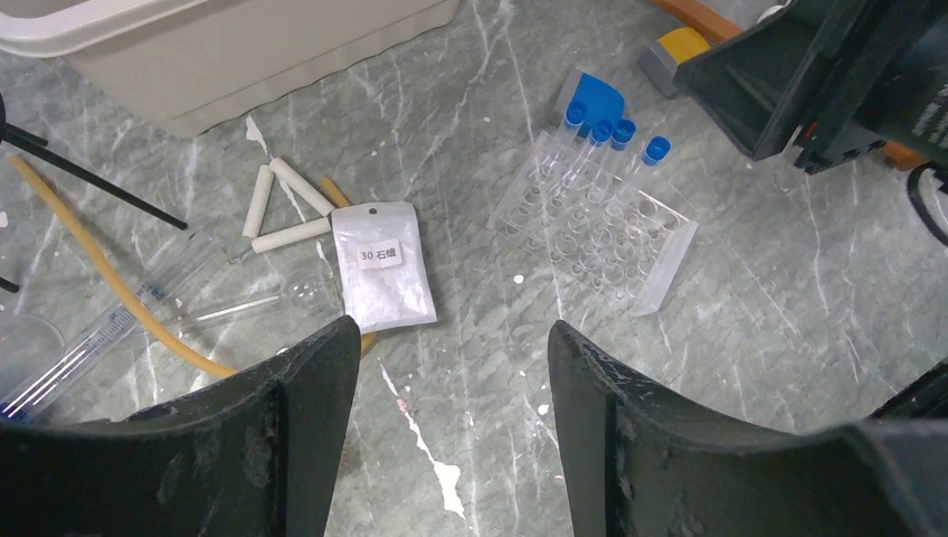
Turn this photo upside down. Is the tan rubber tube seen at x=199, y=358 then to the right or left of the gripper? right
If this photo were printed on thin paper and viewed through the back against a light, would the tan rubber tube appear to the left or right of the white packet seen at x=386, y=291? right
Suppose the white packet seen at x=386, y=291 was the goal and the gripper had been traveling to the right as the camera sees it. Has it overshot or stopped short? overshot
